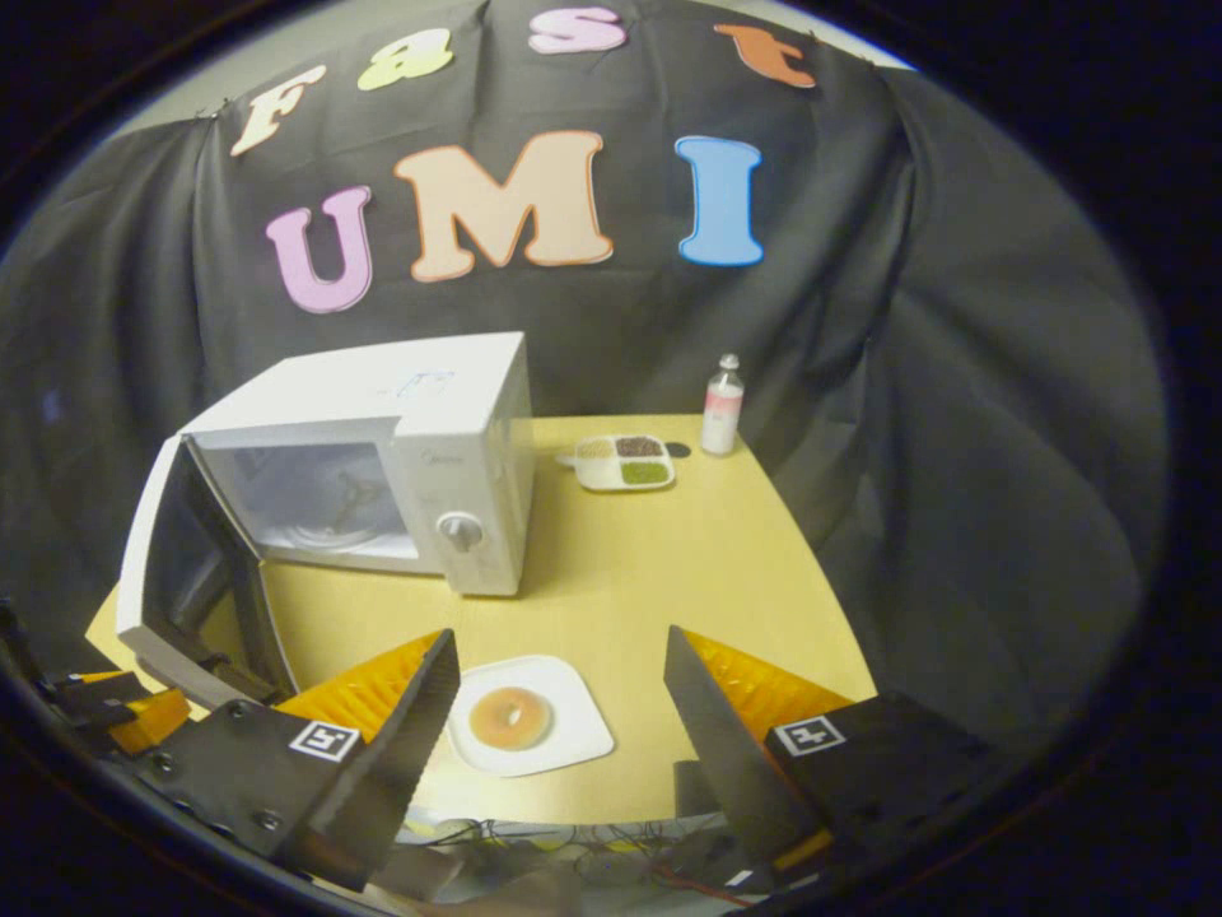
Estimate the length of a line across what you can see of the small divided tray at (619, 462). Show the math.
Actual size ≈ 18.7 cm
Opposite edges: (561, 462), (671, 462)
Apparent size = 671 - 561 = 110 px
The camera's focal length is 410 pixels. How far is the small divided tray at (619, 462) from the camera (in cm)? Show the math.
Distance from the camera = focal length × actual size / apparent size = 410 × 18.7 / 110 = 69.7 cm
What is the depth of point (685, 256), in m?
0.623
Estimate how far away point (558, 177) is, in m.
0.538
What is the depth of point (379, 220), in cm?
56.6
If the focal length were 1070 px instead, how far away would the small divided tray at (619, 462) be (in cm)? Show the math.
Distance from the camera = focal length × actual size / apparent size = 1070 × 18.7 / 110 = 181.9 cm
